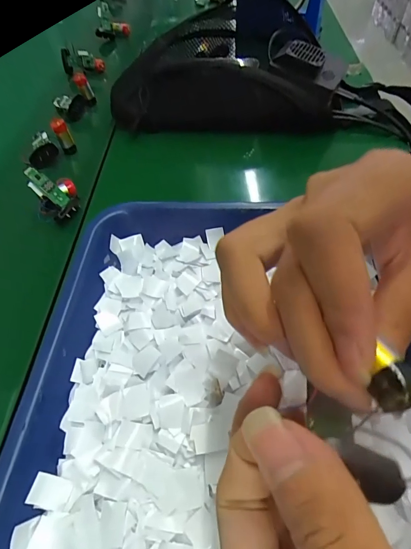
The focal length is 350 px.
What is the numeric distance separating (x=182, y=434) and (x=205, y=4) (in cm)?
76.8

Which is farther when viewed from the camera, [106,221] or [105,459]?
[106,221]

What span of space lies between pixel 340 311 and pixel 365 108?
1.311 feet

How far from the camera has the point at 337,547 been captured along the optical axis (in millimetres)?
76

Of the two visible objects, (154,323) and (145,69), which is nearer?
(154,323)

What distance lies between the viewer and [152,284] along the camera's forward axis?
0.270 m

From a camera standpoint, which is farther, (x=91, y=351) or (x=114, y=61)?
(x=114, y=61)

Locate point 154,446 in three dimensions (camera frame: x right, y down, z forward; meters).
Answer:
(-0.030, 0.100, 0.203)

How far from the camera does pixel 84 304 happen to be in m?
0.256

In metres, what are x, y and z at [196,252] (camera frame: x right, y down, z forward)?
(-0.008, -0.018, 0.291)

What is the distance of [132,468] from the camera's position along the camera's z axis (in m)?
0.197

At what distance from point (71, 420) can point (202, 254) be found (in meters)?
0.153

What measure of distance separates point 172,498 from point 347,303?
5.98 inches

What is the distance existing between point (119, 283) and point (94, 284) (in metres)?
0.019

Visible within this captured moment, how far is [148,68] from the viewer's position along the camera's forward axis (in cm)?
42.3

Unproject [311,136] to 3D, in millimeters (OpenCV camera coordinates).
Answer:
(127, -164, 414)

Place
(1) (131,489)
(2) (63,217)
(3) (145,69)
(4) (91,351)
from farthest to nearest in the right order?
(3) (145,69)
(2) (63,217)
(4) (91,351)
(1) (131,489)

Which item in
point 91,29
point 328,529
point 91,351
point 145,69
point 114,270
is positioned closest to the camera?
point 328,529

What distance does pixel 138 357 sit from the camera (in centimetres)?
23.8

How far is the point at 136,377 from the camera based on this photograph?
22.9 centimetres

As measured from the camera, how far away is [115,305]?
10.45 inches

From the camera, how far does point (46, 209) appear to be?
13.34 inches

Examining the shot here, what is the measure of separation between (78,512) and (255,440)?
0.144 m
